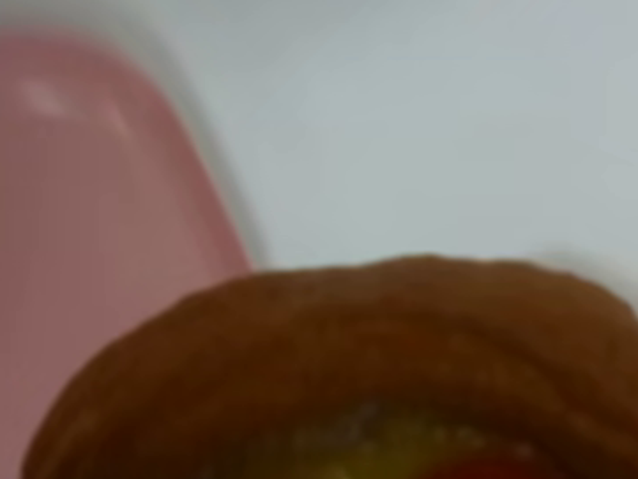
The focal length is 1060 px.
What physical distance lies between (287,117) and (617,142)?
0.340ft

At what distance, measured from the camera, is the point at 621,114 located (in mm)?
327

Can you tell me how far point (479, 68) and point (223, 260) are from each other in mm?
96

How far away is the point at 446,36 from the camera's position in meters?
0.31

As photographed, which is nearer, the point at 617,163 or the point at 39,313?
the point at 39,313

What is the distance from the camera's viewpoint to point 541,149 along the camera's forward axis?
1.054 feet

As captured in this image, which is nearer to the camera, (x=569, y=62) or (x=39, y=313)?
(x=39, y=313)

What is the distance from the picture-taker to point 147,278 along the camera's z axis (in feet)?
0.95

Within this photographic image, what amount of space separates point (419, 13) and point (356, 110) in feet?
0.12

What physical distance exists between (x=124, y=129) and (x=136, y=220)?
0.03m

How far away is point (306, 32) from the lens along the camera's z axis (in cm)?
30.8

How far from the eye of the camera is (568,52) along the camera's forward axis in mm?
322

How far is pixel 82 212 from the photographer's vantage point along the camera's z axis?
0.29 m

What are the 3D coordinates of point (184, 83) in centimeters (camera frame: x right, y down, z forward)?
(-3.8, -4.4, 30.0)

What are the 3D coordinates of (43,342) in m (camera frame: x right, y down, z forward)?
(-0.072, 0.027, 0.283)

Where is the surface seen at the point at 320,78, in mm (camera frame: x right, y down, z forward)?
(1, -47, 307)

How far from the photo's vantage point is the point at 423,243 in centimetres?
31.2

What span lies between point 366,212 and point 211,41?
6.6cm

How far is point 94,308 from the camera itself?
28.7 cm

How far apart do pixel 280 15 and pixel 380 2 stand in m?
0.03
